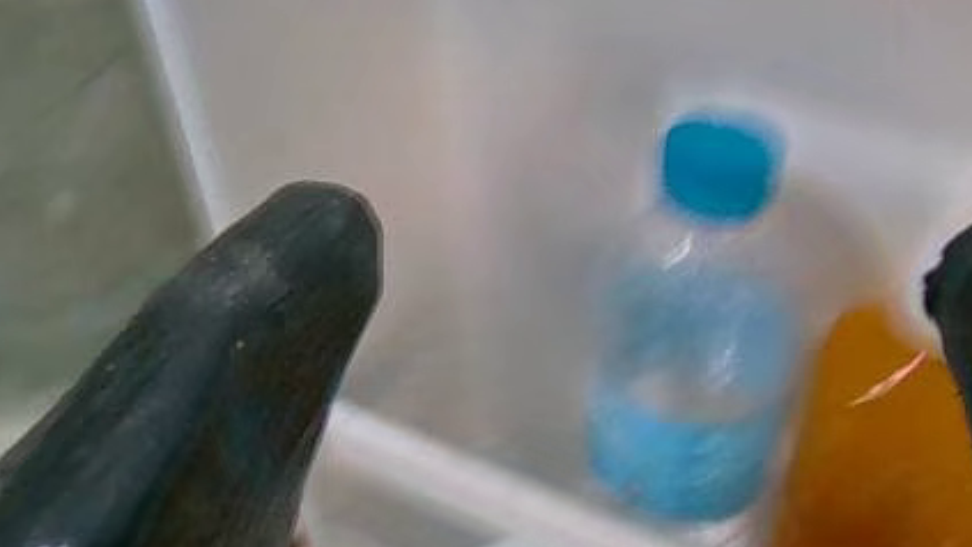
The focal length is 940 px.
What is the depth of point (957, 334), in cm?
9.9
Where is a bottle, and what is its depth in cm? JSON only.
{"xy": [699, 320], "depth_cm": 22.3}
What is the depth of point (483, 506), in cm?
24.7
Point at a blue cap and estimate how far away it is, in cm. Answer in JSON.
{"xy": [720, 157], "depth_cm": 21.2}
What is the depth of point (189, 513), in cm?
6.3
